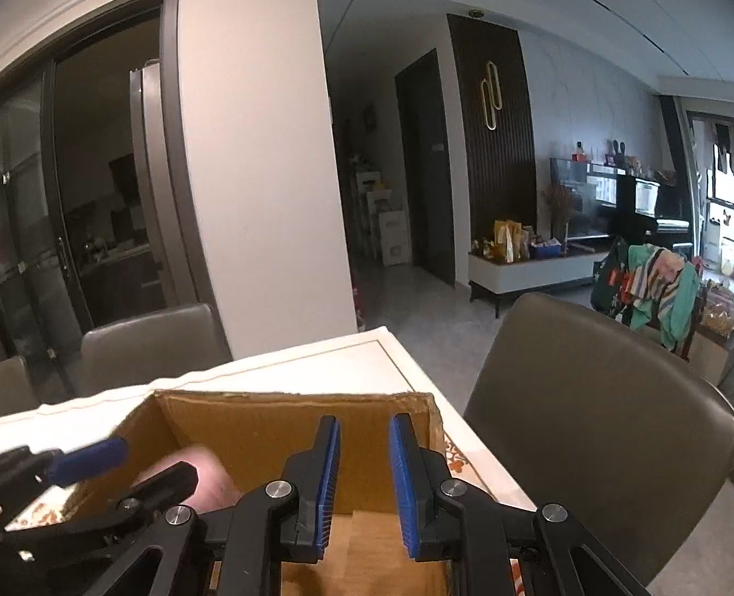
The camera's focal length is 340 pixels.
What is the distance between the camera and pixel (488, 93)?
201cm
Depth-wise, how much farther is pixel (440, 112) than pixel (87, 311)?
119cm
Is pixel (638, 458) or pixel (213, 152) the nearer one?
pixel (638, 458)
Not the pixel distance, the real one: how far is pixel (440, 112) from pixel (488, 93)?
48cm
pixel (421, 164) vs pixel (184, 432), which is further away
pixel (421, 164)
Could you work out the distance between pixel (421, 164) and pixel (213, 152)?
230cm
